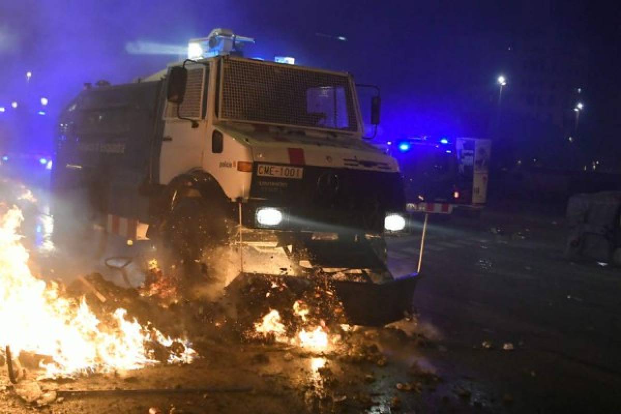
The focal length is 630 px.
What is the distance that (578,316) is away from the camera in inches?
300

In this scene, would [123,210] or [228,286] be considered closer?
[228,286]

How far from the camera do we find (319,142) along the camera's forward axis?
6539 millimetres

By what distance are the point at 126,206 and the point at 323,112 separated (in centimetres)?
286

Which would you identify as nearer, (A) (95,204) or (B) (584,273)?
(A) (95,204)

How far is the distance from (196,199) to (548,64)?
72.6 metres

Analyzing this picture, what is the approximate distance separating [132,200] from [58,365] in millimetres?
3475

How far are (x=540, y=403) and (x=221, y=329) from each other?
8.95ft

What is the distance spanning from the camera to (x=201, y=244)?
6184mm

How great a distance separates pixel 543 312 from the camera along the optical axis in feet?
25.3

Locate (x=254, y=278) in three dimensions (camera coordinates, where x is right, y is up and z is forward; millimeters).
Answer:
(-497, -635, 5559)

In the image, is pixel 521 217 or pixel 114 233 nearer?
pixel 114 233

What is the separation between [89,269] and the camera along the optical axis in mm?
8875

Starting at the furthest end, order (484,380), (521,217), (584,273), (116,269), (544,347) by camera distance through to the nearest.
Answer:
1. (521,217)
2. (584,273)
3. (116,269)
4. (544,347)
5. (484,380)

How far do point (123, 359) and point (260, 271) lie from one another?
1.49 meters

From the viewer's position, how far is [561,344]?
20.8ft

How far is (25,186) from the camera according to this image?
18844mm

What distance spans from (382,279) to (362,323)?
50 centimetres

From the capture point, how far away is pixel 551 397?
4840mm

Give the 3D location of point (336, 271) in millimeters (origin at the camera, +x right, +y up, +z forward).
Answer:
(245, -622, 6016)

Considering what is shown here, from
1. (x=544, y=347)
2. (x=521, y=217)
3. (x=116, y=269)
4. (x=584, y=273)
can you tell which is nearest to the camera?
(x=544, y=347)

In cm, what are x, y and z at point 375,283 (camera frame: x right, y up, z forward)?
(60, -71, 578)

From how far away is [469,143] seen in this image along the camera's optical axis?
1950 cm
